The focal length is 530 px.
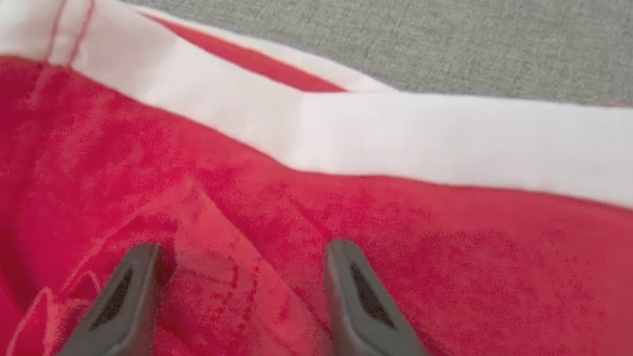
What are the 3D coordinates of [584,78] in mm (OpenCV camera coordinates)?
(88, -33, 186)

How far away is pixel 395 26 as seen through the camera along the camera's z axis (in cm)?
19.9

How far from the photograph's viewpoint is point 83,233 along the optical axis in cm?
12.8

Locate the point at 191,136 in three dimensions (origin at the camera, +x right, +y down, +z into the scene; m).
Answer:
(-0.031, -0.010, 0.131)

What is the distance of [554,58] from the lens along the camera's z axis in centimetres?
19.0

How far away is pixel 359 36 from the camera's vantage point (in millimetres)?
197

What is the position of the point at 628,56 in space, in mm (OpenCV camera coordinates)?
(104, -41, 190)

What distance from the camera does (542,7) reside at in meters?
0.203

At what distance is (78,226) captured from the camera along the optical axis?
0.420ft

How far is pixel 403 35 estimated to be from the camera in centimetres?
19.7

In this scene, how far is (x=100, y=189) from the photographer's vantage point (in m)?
0.129

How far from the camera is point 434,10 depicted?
0.203 meters
